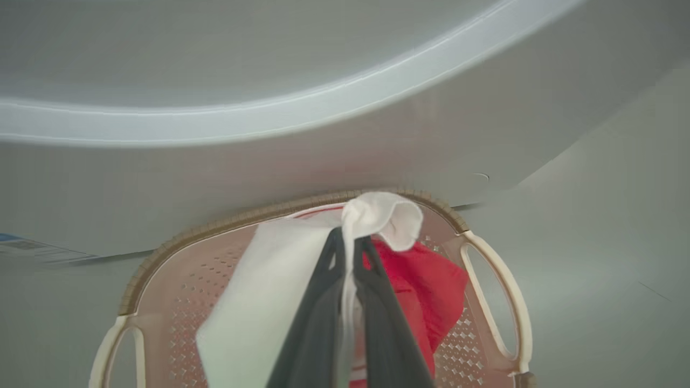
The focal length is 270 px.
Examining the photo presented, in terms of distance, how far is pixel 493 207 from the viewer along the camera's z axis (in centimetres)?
39.4

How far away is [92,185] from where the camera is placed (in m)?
0.136
